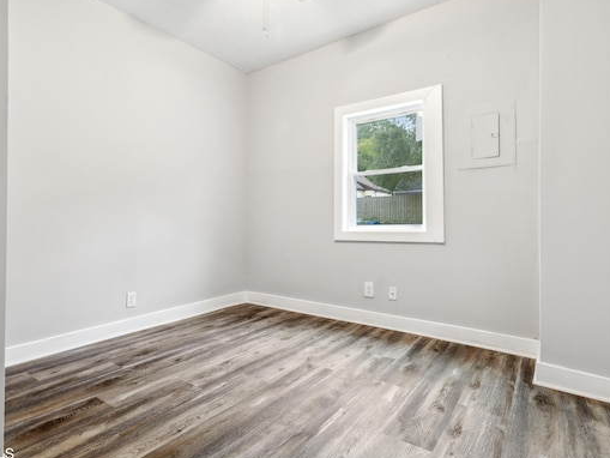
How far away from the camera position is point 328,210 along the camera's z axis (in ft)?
11.2

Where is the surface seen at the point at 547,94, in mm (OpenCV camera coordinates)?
(1455, -817, 2073)

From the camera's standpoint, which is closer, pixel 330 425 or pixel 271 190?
pixel 330 425

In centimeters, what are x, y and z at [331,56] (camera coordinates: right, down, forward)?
(26, -175, 338)

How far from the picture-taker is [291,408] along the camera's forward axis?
5.63ft

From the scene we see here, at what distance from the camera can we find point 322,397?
6.02ft

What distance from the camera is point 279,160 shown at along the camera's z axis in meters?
3.73

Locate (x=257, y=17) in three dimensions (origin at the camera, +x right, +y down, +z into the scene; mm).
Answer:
(-426, -1859, 2878)

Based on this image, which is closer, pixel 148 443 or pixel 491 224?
pixel 148 443

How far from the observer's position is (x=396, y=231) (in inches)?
119

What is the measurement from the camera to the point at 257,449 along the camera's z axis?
4.56ft

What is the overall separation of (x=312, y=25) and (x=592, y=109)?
7.34ft

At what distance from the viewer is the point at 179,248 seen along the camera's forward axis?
3.22 m

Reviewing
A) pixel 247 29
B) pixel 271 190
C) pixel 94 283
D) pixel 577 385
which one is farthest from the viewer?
pixel 271 190

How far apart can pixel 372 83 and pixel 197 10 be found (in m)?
1.66

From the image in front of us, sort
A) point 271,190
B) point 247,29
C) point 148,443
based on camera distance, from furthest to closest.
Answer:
point 271,190 → point 247,29 → point 148,443

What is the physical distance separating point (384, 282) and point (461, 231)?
788 millimetres

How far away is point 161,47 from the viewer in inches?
120

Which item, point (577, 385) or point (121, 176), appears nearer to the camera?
point (577, 385)

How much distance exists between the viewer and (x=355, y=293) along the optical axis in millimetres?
3239

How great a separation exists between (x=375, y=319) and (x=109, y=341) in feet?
7.35

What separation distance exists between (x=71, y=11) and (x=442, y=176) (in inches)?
124

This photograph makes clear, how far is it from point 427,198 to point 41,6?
3.23 meters
